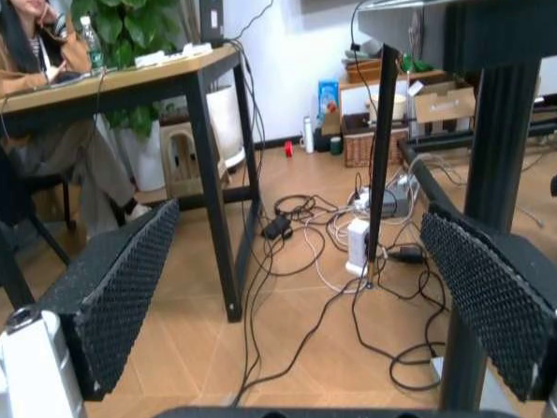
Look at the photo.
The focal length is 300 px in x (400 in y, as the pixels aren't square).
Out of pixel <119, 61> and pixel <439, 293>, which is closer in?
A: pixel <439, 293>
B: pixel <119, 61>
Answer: A: pixel <439, 293>
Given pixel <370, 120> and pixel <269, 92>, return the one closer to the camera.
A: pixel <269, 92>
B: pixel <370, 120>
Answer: B: pixel <370, 120>
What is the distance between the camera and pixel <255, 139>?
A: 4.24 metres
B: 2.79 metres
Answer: B: 2.79 metres
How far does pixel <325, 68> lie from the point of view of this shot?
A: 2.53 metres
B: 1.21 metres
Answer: A: 2.53 metres
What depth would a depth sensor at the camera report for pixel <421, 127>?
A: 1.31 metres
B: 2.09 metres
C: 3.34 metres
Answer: B: 2.09 metres
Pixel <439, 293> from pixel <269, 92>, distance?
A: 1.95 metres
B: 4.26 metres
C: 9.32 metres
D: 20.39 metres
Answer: A: 1.95 metres
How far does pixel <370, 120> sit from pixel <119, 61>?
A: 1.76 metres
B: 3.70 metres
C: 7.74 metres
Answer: A: 1.76 metres
